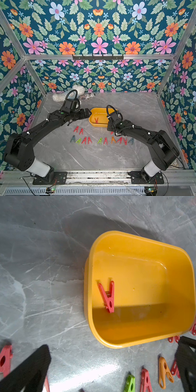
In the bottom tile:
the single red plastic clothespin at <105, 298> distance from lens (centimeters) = 24
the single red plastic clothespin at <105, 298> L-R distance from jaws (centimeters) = left by 2
